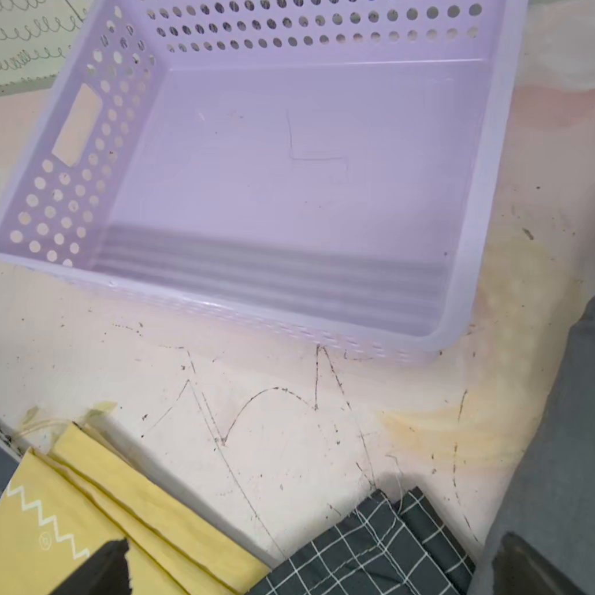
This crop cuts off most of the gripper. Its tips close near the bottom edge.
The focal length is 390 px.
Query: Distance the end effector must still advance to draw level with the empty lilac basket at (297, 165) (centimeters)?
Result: ~28.8 centimeters.
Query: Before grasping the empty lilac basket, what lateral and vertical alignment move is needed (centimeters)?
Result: Left by 1.1 centimeters; up by 6.3 centimeters.
